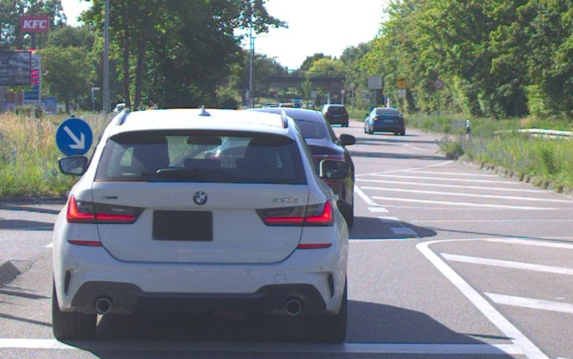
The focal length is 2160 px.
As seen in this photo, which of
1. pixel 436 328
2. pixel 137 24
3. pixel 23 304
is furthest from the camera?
pixel 137 24

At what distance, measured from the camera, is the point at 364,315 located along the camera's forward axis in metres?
15.4

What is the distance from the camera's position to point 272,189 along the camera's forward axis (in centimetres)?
1226

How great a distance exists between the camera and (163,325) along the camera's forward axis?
1283cm

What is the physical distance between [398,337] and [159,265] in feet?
7.73

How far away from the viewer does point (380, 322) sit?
48.9ft

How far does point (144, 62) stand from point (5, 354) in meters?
64.3

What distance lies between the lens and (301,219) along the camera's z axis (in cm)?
1232

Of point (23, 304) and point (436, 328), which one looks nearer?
point (436, 328)

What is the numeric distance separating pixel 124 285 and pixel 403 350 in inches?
80.5

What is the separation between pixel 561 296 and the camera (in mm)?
17222

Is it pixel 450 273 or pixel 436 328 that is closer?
pixel 436 328

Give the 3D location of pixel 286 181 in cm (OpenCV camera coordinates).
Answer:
(0, 1, 1230)

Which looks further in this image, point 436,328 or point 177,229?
point 436,328

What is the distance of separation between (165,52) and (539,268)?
187 feet

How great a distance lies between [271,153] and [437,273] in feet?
23.7

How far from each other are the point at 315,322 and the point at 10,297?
458 centimetres

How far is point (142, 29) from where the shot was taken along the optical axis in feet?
251

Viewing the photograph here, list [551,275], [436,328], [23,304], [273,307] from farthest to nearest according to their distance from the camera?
1. [551,275]
2. [23,304]
3. [436,328]
4. [273,307]

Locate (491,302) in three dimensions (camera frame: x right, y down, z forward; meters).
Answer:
(1.56, 0.93, 16.48)

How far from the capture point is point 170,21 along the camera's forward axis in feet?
246

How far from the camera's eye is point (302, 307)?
40.1ft

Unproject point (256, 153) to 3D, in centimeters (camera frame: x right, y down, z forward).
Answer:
(-17, -15, 1241)
